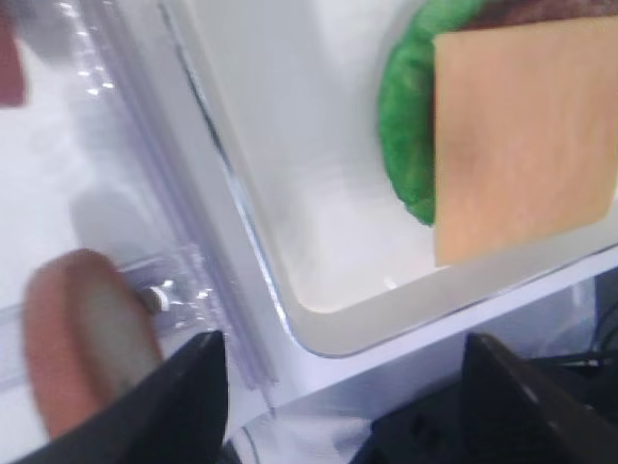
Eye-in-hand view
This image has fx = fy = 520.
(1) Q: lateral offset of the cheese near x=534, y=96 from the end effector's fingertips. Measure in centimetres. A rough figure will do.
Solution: Right 7 cm
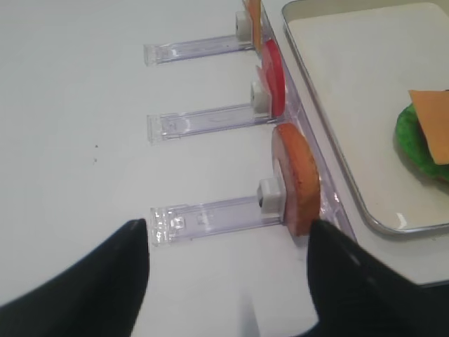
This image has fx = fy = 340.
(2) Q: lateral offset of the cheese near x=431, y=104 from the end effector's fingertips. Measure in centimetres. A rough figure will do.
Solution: Right 20 cm
